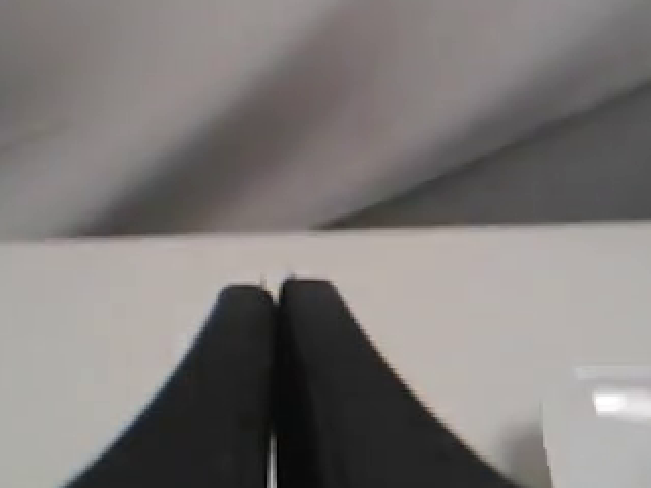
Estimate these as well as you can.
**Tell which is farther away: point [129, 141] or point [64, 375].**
point [129, 141]

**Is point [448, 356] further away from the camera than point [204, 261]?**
no

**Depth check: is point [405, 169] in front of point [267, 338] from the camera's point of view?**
no

